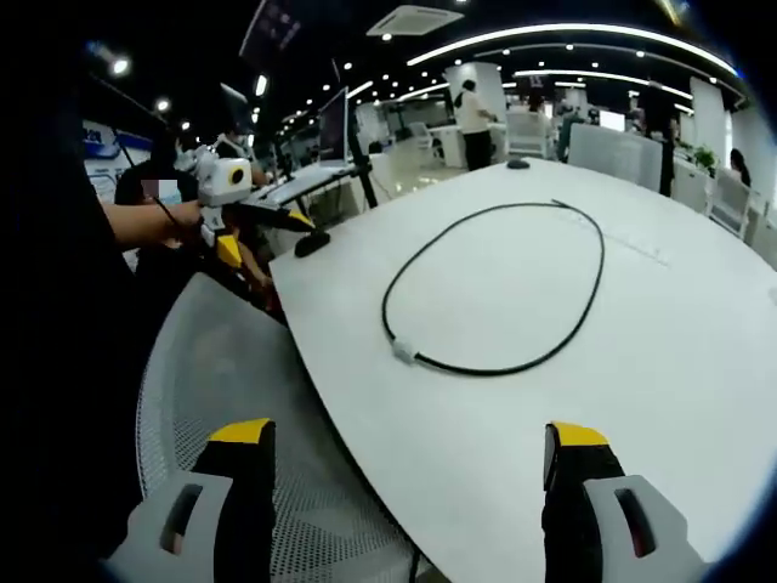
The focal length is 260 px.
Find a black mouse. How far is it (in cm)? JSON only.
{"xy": [317, 239], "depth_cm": 60.9}
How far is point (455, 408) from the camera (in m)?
0.23
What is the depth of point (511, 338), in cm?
28.1
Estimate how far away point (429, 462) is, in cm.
19.7
